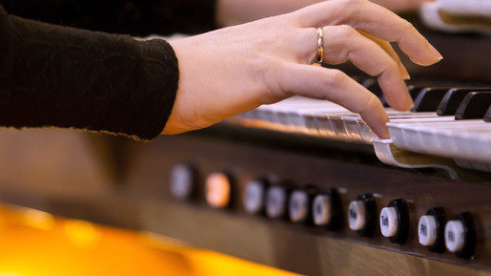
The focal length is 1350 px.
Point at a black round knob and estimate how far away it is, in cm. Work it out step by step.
Position in the image: (362, 214)
Edges: (361, 235), (364, 193)
Apparent size = sqrt((364 - 361)^2 + (235 - 193)^2) = 42 px
True size: about 2.6 cm
Depth = focal length * true size / apparent size = 1350 * 2.6 / 42 = 83.6 cm
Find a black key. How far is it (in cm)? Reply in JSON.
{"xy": [488, 95], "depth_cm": 77.4}
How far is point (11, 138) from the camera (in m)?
1.216
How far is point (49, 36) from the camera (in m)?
0.760
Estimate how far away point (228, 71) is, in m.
0.751
